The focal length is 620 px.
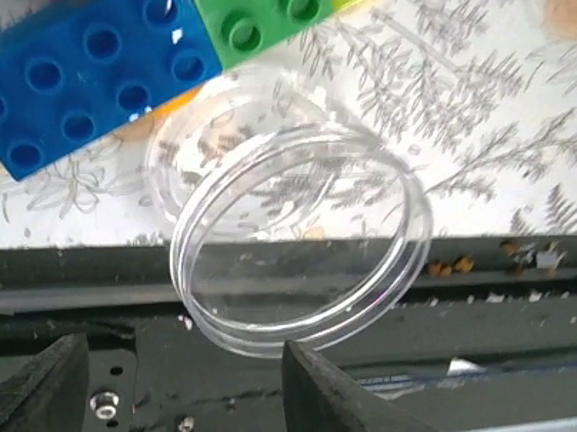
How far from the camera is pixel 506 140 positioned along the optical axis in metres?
0.280

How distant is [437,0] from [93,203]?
142 mm

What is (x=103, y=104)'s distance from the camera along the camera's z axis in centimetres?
15.6

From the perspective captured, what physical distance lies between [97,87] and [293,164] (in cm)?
10.7

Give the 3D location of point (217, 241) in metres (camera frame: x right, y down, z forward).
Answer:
(-0.030, 0.011, 0.258)

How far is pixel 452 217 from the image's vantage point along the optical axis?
0.976ft

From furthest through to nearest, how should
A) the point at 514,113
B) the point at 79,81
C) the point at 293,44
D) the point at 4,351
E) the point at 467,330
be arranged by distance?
the point at 467,330, the point at 514,113, the point at 4,351, the point at 293,44, the point at 79,81

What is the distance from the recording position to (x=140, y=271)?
26.4 cm

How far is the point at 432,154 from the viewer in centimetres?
27.0

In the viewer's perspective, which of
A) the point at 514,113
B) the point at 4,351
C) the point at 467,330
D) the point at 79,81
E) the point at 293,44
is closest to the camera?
the point at 79,81

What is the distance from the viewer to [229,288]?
0.279m

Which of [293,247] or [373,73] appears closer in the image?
[373,73]

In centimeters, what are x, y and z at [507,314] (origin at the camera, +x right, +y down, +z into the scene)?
(11.9, 5.5, 35.7)

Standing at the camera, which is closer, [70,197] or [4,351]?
[70,197]

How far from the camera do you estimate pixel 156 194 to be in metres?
0.234

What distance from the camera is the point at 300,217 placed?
26.6cm

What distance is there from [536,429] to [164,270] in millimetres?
315

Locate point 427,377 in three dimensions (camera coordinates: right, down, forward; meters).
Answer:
(0.080, 0.094, 0.366)

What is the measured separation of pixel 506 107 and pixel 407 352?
0.146 m

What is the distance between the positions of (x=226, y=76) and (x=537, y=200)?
0.170 meters

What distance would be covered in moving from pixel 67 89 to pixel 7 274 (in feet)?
0.411

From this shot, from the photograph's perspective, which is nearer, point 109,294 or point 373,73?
point 373,73

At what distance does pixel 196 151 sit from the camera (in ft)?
0.755
